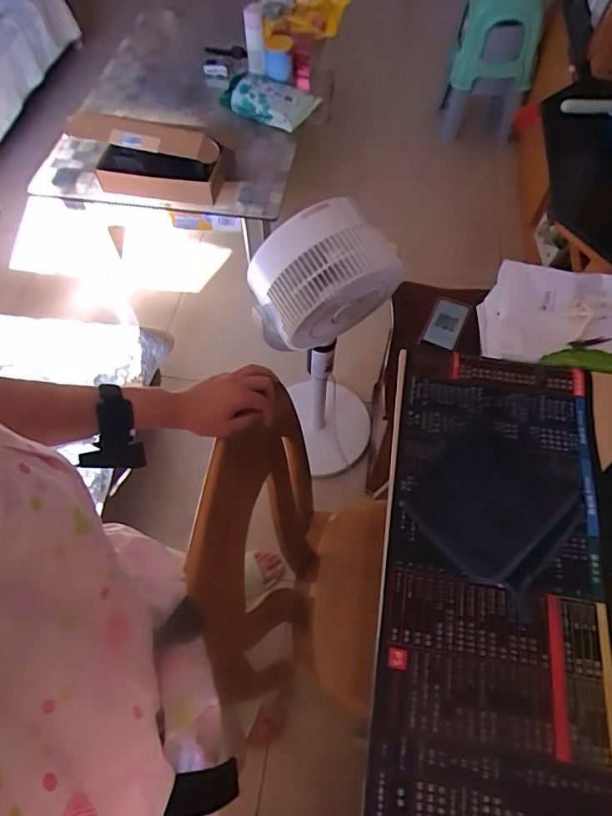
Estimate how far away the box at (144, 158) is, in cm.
141.3
